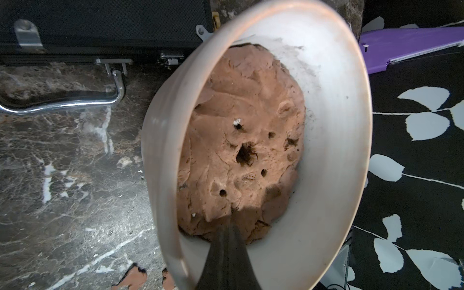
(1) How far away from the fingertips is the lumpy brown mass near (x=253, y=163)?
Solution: 5.6 centimeters away.
